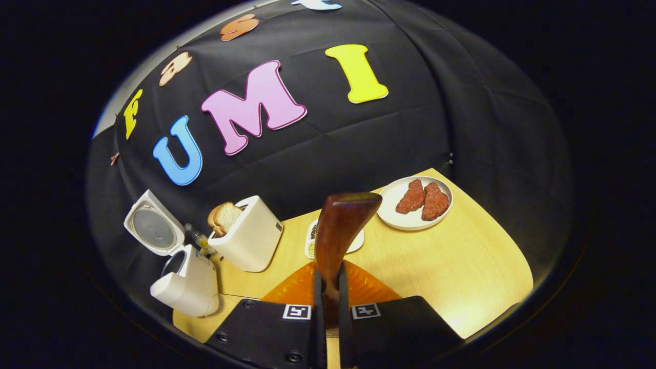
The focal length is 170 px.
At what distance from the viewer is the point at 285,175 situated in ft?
2.004

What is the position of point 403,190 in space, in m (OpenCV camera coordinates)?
(0.212, 0.008, 0.435)

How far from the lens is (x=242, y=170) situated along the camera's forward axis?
58.5cm

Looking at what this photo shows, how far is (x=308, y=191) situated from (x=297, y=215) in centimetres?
14.0

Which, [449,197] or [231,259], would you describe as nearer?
[449,197]

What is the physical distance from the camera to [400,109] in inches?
20.28

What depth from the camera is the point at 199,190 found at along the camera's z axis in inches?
23.63

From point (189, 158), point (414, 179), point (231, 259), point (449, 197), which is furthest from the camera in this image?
point (189, 158)

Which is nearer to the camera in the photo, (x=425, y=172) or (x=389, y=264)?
(x=389, y=264)

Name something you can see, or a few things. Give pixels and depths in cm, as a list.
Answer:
- spoon [338,230]: 8.9 cm

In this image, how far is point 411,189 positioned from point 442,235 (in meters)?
0.179

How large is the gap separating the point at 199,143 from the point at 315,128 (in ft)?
1.626

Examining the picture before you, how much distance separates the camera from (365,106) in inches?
20.03

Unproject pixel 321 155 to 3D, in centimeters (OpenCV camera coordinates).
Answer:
(-2.6, -13.4, 58.5)

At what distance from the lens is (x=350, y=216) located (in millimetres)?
86

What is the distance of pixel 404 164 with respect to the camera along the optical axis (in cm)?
62.2

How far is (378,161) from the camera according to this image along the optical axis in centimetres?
61.0

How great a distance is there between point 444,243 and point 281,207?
607mm
